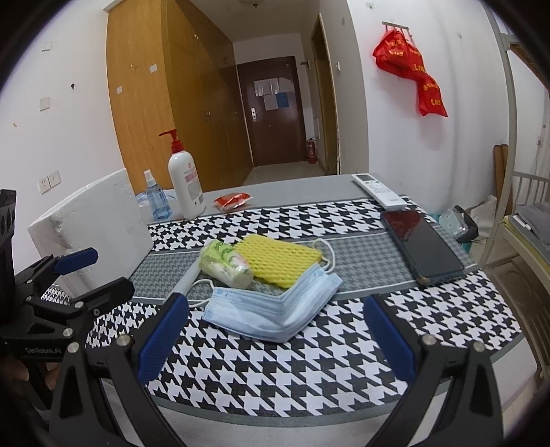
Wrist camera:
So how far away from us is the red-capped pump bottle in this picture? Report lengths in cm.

38.3 centimeters.

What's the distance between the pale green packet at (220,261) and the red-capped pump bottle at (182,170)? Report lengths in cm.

25.0 centimeters.

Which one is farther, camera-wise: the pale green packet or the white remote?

The white remote.

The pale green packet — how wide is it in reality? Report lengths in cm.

4.1 centimeters.

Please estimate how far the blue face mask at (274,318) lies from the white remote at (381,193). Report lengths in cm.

33.0 centimeters.

